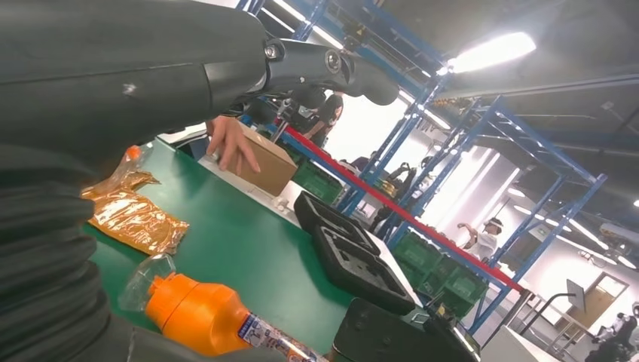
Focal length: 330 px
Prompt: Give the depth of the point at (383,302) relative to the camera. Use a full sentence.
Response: From the lens, the point at (383,302) is about 28.9 inches away.

